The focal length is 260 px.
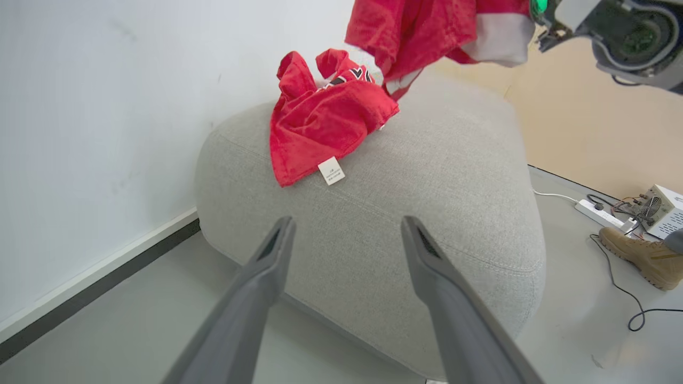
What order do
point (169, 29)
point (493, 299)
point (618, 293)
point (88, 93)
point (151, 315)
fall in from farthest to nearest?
point (618, 293), point (151, 315), point (169, 29), point (88, 93), point (493, 299)

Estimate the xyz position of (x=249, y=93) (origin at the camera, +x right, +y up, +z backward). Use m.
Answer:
(-0.221, 0.262, -0.620)

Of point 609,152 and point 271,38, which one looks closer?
point 271,38

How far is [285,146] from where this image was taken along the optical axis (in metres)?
0.365

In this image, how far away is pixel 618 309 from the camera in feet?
2.474

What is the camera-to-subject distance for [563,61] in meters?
1.192

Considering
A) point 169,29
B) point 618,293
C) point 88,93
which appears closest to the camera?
point 88,93

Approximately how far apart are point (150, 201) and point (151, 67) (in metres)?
0.247

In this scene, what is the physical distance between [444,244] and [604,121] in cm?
155.1

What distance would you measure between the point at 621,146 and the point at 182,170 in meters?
1.877

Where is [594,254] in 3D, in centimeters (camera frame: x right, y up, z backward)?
(95.3, -19.5, -95.0)

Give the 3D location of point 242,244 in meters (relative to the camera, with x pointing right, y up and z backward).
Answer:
(-0.167, -0.069, -0.435)

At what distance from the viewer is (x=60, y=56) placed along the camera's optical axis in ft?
0.992

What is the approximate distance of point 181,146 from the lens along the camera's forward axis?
1.688ft

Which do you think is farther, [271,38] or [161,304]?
[271,38]

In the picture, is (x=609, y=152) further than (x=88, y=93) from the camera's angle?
Yes

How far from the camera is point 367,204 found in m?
0.334

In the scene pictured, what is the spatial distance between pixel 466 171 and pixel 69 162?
0.583m

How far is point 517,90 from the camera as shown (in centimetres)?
133.3

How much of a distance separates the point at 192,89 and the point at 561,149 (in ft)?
5.623

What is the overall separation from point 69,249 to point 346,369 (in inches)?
20.16

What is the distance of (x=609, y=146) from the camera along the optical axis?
4.153 ft

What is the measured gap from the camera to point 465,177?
14.98 inches
